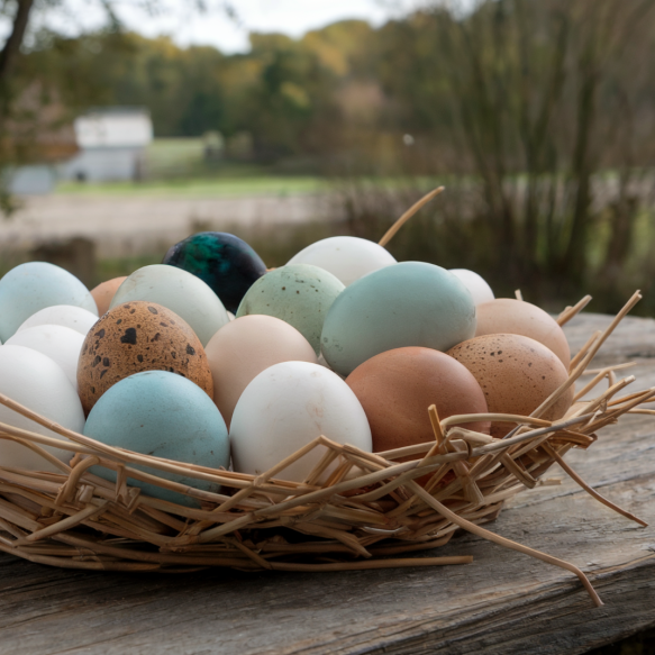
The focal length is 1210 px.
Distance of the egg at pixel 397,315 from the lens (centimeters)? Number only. 47.9
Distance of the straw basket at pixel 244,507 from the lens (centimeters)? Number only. 39.3
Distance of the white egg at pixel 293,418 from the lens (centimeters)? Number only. 41.8
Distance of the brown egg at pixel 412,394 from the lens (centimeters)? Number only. 43.5
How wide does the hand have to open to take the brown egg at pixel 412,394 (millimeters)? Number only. 46
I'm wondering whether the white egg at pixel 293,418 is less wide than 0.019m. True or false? false
